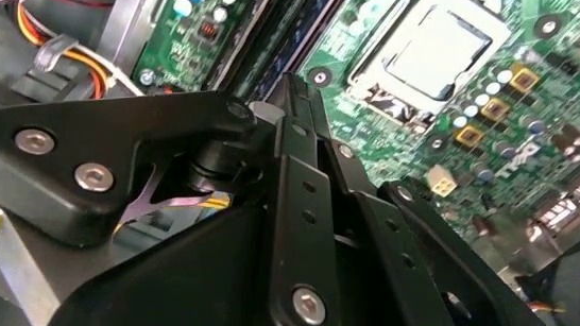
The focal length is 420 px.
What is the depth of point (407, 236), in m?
0.095
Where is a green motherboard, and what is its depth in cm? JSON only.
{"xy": [458, 71], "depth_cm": 19.9}
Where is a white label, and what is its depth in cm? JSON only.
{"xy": [528, 151], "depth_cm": 22.7}
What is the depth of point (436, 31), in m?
0.189
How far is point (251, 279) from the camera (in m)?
0.073
